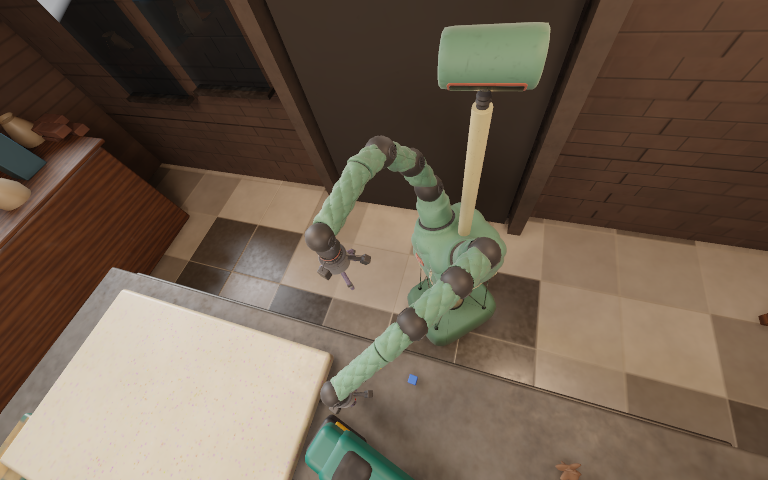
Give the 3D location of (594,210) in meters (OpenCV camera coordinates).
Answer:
(1.548, -0.217, 2.181)

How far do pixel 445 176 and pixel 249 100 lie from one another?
61.84 inches

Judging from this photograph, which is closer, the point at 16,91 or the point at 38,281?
the point at 38,281

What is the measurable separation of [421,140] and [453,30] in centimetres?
137.5

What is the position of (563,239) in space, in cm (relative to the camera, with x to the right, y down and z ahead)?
(139.9, -0.4, 231.1)

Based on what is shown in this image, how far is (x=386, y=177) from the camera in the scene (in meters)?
2.372

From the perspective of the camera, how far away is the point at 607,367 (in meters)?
1.857

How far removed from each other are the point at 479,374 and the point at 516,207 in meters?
1.355

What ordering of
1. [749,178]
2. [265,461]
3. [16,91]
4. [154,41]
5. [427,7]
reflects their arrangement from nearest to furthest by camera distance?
1. [265,461]
2. [427,7]
3. [749,178]
4. [154,41]
5. [16,91]

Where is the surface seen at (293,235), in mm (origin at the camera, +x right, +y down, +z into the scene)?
(-834, -41, 2733)

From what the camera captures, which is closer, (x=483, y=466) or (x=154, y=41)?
(x=483, y=466)

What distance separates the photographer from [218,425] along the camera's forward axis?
3.896 ft

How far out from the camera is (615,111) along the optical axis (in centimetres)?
153.2

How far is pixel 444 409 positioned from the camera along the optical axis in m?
1.155

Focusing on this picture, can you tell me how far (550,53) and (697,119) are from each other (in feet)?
2.806

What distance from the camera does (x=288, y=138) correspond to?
247.7 cm

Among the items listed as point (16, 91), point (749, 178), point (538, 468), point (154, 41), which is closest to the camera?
point (538, 468)

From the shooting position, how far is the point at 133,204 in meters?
2.517

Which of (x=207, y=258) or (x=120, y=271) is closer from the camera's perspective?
(x=120, y=271)

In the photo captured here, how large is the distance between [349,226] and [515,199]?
139.7 cm

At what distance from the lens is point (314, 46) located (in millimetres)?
1581

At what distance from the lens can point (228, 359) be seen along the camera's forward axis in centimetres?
131.3

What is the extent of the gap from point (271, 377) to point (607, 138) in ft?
6.960
